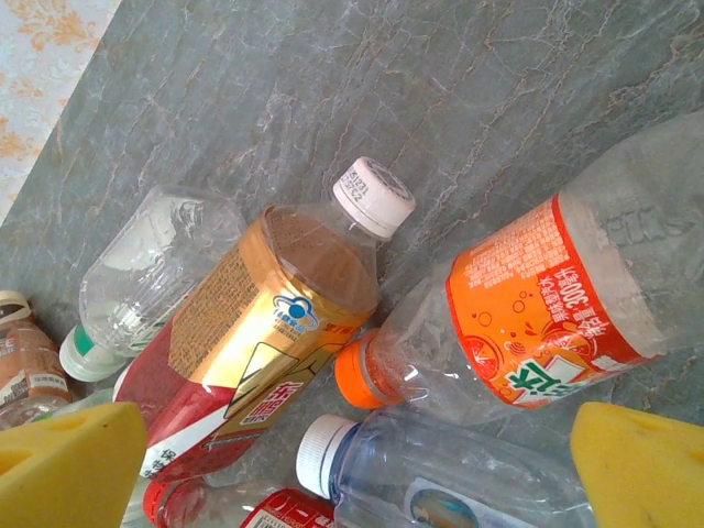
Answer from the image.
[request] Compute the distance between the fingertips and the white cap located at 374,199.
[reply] Roughly 86 mm.
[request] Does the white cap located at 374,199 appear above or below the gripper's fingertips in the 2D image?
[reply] Above.
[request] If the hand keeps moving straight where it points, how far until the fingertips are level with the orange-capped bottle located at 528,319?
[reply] Roughly 30 mm.
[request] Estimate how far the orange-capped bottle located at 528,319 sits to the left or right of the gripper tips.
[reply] Right: 47 mm.
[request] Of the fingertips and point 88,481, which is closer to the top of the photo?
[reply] The fingertips.
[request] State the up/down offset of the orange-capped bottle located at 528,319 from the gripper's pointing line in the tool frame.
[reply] Up: 7 mm.
